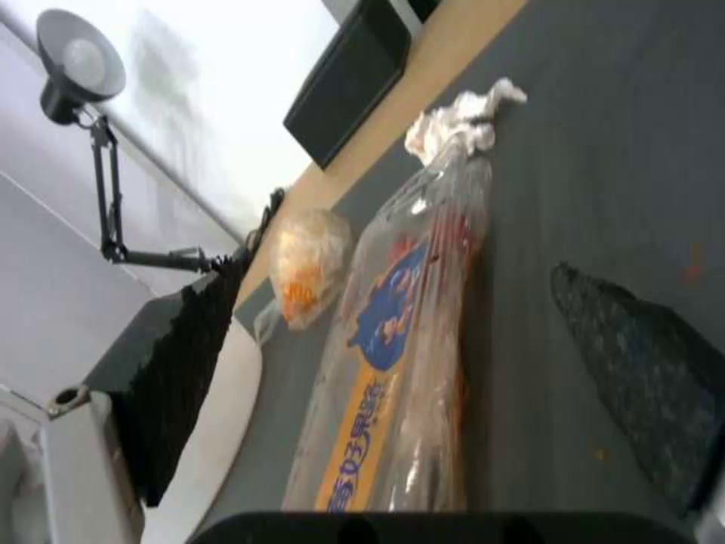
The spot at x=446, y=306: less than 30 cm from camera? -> yes
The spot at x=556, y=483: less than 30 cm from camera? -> yes
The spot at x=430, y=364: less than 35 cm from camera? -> yes
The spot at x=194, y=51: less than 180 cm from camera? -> yes
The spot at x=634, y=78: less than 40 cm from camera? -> yes
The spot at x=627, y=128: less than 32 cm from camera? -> yes
